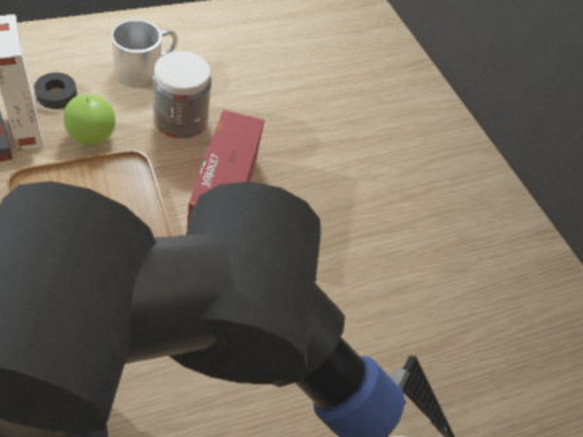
**Question:** The mug at x=143, y=62 nearer to the lens than the box at x=14, y=81?
a. No b. Yes
**Answer:** a

**Question:** The spot at pixel x=111, y=246 nearer to the lens than the spot at pixel x=174, y=81?
a. Yes b. No
**Answer:** a

**Question:** The spot at pixel x=63, y=62 nearer to the lens than the spot at pixel x=313, y=322?
a. No b. Yes
**Answer:** a

**Question:** The spot at pixel x=414, y=434 nearer to the lens than the spot at pixel x=67, y=54?
a. No b. Yes
**Answer:** b

**Question:** How far off is the spot at pixel x=416, y=121 from whoever took this picture?
a. 23.5 centimeters b. 38.6 centimeters c. 63.5 centimeters d. 104.4 centimeters
**Answer:** d

